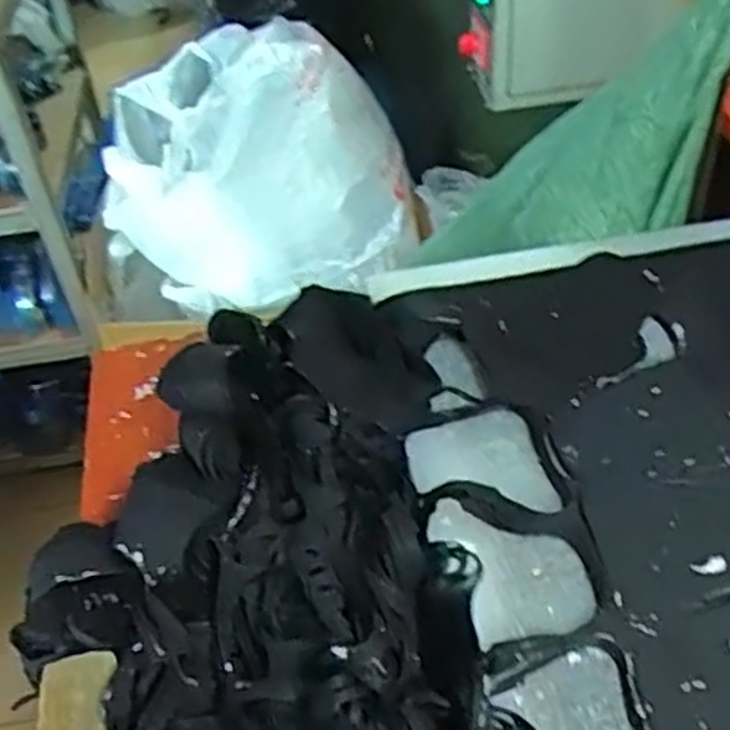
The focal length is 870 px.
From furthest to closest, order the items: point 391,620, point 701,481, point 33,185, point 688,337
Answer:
point 33,185 → point 688,337 → point 701,481 → point 391,620

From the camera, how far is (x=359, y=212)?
57.97 inches

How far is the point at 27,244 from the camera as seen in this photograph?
1.452 m

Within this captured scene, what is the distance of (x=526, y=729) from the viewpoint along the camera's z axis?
0.442 m

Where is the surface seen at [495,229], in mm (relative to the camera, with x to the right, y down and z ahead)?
(130, -134, 860)

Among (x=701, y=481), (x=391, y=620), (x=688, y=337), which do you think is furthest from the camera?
(x=688, y=337)

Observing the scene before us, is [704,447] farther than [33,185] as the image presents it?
No

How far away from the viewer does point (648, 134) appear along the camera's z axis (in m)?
0.716

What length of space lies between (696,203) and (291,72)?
79.2 centimetres

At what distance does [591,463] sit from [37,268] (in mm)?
1186

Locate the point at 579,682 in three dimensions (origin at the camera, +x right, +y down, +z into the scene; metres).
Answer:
(0.117, 0.173, 0.461)

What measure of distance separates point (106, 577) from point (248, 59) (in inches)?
42.34

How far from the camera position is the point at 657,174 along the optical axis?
73.4cm

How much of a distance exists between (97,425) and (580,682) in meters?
0.387

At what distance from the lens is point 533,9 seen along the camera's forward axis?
121.1cm

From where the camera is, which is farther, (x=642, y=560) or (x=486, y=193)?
(x=486, y=193)

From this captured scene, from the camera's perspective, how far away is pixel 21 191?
1365 mm

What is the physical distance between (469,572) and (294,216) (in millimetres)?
965

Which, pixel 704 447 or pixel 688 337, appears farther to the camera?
pixel 688 337

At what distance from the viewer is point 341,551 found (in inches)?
20.03

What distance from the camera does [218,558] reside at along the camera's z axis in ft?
1.644

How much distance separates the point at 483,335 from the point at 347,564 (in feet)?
0.752

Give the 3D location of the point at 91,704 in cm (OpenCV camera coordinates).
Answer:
(-13.9, 17.3, 44.4)
